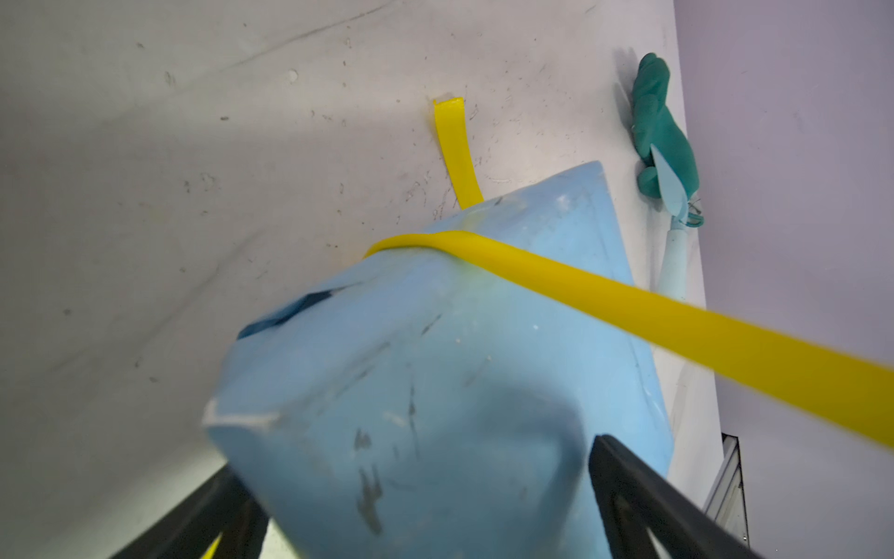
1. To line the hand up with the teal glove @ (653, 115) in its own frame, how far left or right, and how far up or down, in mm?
The gripper should go 207 millimeters right and 81 millimeters up.
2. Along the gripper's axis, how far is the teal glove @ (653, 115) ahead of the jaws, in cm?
Something like 27.3 centimeters.
